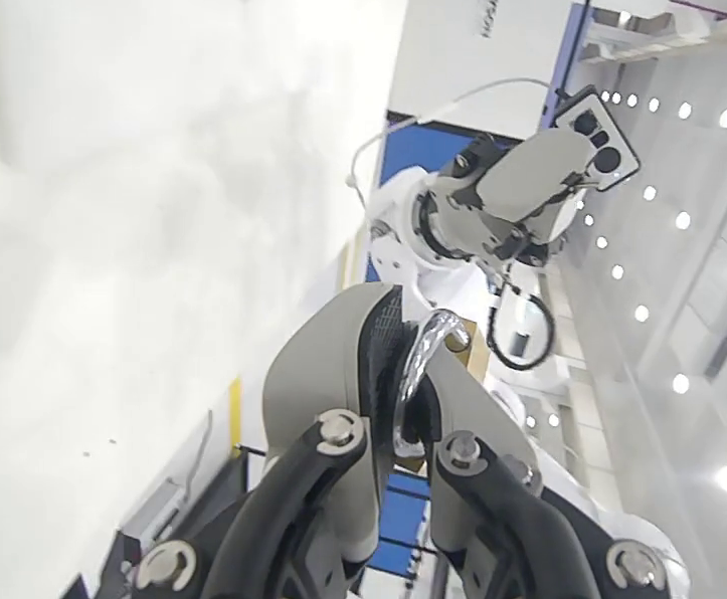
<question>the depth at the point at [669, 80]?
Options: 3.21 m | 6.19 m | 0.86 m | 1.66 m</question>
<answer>6.19 m</answer>
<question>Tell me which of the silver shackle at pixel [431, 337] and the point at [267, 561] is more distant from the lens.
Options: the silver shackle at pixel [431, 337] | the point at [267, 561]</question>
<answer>the silver shackle at pixel [431, 337]</answer>
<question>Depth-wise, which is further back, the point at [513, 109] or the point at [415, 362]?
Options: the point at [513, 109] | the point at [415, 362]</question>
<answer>the point at [513, 109]</answer>
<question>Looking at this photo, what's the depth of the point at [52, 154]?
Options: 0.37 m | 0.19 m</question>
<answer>0.19 m</answer>
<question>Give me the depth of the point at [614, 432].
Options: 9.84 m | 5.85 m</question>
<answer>5.85 m</answer>
